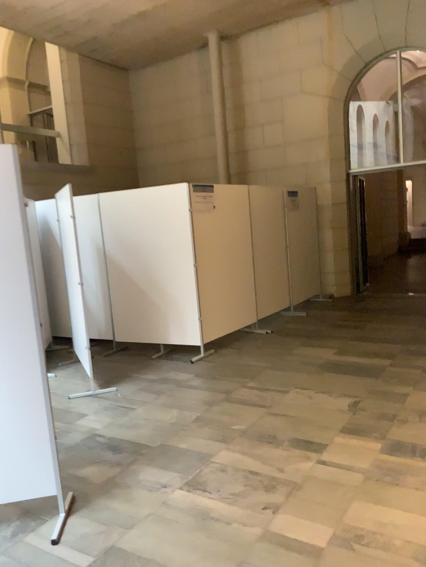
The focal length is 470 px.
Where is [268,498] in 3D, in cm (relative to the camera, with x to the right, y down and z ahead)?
(29, 115, 250)

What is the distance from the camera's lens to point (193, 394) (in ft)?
13.6

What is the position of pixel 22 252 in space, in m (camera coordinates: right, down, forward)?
(-0.95, -0.15, 2.33)

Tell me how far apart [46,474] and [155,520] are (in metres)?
0.62

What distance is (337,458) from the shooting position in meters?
2.85

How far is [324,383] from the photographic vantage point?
4125 mm

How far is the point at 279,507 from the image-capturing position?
2.42 meters

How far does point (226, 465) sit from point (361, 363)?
218 centimetres

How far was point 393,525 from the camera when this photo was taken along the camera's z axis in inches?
87.8

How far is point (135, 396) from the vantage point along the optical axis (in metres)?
4.20

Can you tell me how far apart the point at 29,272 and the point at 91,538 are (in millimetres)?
1338

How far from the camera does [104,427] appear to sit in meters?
3.57

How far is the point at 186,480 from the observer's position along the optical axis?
2.73m

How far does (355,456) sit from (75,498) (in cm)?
165

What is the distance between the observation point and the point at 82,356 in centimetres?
425

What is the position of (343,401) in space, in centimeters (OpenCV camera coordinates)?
(102, 94, 370)
